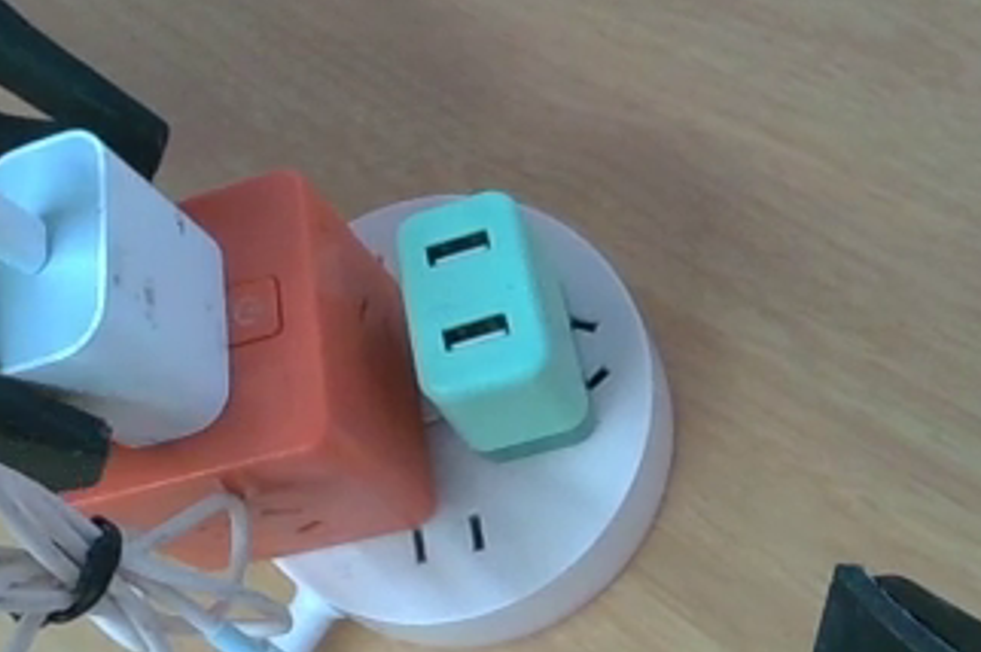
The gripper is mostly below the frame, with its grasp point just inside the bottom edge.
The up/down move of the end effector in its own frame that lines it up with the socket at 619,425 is 7 cm down.
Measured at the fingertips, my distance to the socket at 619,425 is 17 cm.
